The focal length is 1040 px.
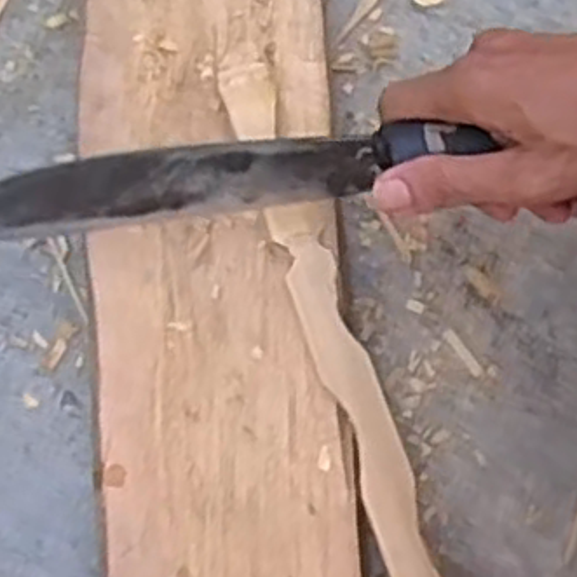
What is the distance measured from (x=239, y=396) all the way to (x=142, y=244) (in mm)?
85

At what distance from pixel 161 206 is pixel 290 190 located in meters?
0.056

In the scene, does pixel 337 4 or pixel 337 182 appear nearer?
pixel 337 182

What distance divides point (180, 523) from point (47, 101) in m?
0.241

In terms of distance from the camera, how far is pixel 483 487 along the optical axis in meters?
0.514

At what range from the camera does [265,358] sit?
484mm

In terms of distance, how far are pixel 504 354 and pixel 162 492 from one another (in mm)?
182

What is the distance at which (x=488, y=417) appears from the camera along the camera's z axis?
20.48 inches

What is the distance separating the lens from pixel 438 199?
1.392 feet

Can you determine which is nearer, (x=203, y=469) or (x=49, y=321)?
(x=203, y=469)

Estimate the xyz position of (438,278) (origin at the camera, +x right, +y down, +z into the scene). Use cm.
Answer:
(7.8, -0.5, 53.3)

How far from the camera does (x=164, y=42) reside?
20.24 inches

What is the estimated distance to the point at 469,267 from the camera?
0.533 m

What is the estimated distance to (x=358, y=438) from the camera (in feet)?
1.539

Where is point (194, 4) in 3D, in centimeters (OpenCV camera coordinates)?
(-4.6, -14.0, 51.8)

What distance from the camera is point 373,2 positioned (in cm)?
56.5

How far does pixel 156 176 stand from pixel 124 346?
0.292ft

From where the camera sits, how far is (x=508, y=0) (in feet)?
1.833

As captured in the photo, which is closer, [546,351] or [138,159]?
[138,159]

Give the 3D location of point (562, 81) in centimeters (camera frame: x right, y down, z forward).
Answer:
(10.7, -8.1, 40.0)

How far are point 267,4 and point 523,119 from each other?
170mm
